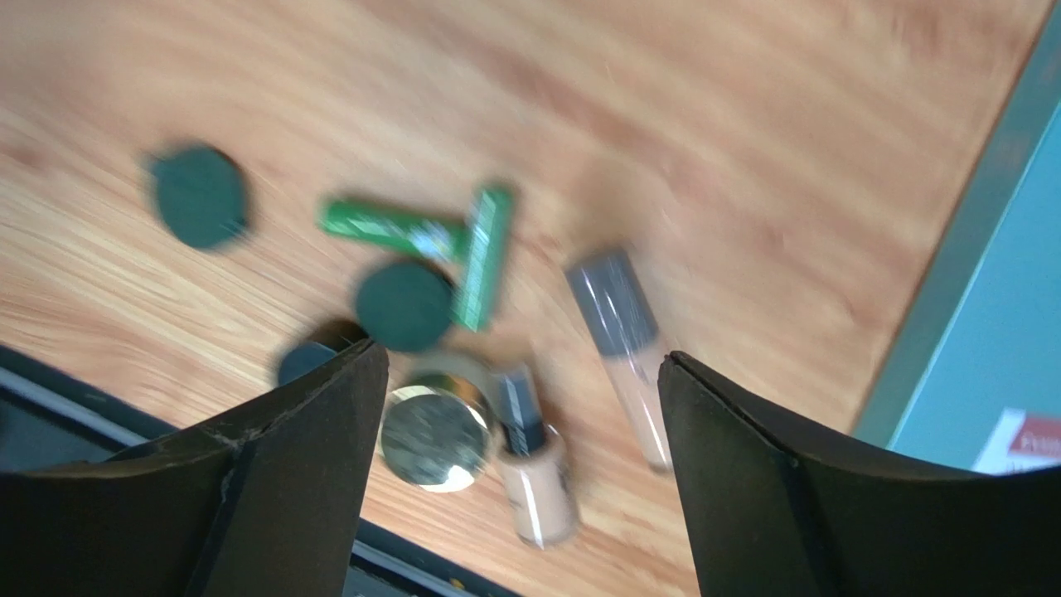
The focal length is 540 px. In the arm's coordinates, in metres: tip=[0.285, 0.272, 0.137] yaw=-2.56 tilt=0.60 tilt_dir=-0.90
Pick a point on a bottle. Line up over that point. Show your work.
Bottle: at (536, 466)
Where the gripper would land: (539, 263)
Gap right in the picture: about -0.001 m
Gap up in the picture: about -0.096 m
Picture right, in the arm's axes = (cos(yaw), sin(yaw)) = (cos(-2.56), sin(-2.56)) = (-0.836, -0.549)
Picture up, in the arm's axes = (-sin(yaw), cos(yaw)) = (0.549, -0.836)
Move = gap right * picture right + gap up * picture up = -0.001 * (-0.836, -0.549) + (-0.096) * (0.549, -0.836) = (-0.052, 0.081) m
Goal = tip + move = (0.285, 0.272) + (-0.052, 0.081) = (0.233, 0.353) m
Distance to move = sqrt((-0.052)^2 + 0.081^2) = 0.096 m
Lined up before moving (within 0.02 m)? 0.096 >= 0.02, so no
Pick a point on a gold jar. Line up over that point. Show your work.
Gold jar: at (433, 432)
Where the gripper would land: (539, 263)
Gap right in the picture: about -0.047 m
Gap up in the picture: about -0.070 m
Picture right, in the arm's axes = (cos(yaw), sin(yaw)) = (cos(-2.56), sin(-2.56)) = (-0.836, -0.549)
Picture up, in the arm's axes = (-sin(yaw), cos(yaw)) = (0.549, -0.836)
Move = gap right * picture right + gap up * picture up = -0.047 * (-0.836, -0.549) + (-0.070) * (0.549, -0.836) = (0.001, 0.084) m
Goal = tip + move = (0.285, 0.272) + (0.001, 0.084) = (0.286, 0.356) m
Distance to move = sqrt(0.001^2 + 0.084^2) = 0.084 m
Lined up before moving (within 0.02 m)? 0.084 >= 0.02, so no
